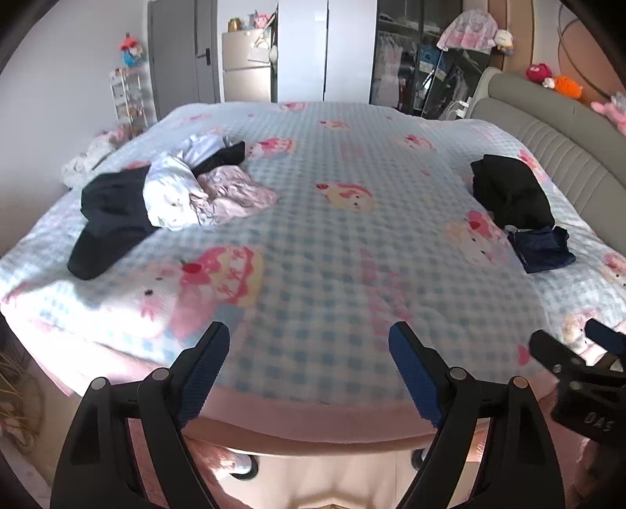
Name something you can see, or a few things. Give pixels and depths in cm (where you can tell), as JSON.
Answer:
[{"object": "grey door", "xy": [176, 58]}, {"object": "folded navy garment", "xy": [541, 248]}, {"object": "bed", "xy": [333, 234], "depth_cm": 40.3}, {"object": "pink patterned garment", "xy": [234, 193], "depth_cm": 47.8}, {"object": "white garment", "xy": [171, 192], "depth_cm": 40.1}, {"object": "folded black garment", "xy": [508, 192], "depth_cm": 44.0}]

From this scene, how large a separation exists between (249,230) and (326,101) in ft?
3.854

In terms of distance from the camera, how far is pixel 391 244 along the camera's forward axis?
0.394 meters

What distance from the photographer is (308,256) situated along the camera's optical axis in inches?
14.47

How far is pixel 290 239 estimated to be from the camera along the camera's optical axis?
38.8 centimetres

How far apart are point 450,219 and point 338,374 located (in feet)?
1.388

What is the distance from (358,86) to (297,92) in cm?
51.3

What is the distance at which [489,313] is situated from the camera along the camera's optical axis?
0.286 meters

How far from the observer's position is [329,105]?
112.5 centimetres

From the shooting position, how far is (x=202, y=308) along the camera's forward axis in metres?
0.252

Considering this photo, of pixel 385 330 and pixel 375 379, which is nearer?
pixel 375 379

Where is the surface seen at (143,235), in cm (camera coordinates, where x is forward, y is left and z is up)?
(38.8, 31.6, 4.7)

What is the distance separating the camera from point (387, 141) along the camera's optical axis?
802 mm

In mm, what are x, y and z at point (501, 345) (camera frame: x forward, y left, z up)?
(247, -283, -126)

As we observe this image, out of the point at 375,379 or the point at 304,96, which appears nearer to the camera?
the point at 375,379

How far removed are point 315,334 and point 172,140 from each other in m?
0.923

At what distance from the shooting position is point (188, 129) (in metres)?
0.848
